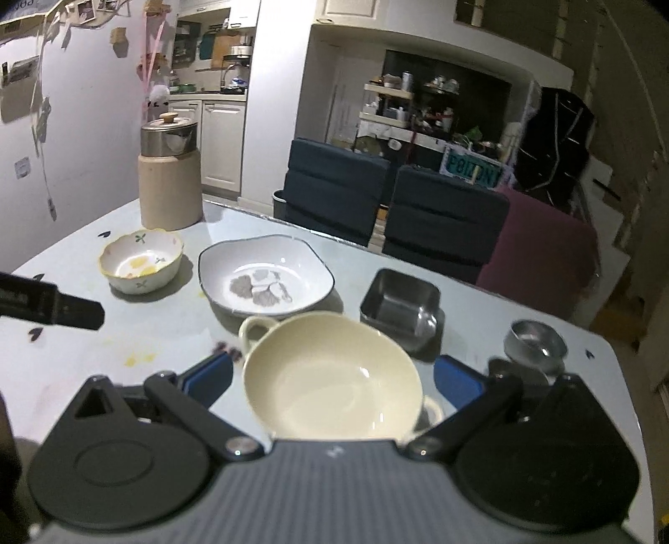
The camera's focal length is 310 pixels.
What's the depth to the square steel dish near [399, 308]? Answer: Somewhere near 49.1 cm.
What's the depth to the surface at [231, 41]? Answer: Somewhere near 208.5 cm.
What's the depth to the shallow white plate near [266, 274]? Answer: Somewhere near 50.6 cm.
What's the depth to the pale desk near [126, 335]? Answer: Somewhere near 35.1 cm.
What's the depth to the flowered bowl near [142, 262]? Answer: Somewhere near 45.9 cm.
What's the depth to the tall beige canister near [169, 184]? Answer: Somewhere near 51.5 cm.
